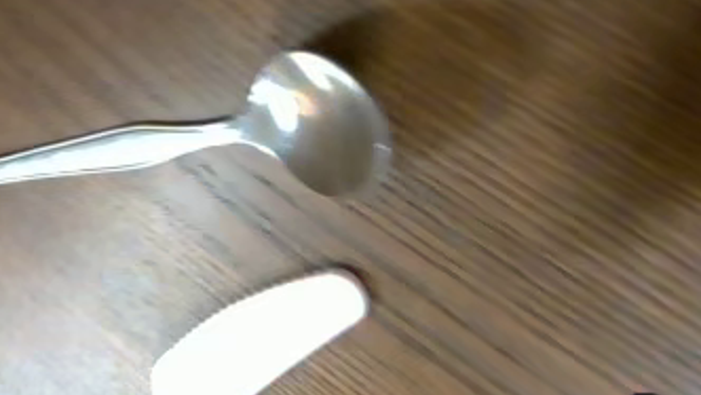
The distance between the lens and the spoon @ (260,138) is 13.3cm.
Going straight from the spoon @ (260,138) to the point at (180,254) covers 4.5cm.
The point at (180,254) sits 16.3cm from the camera.
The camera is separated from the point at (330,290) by 14.3cm.
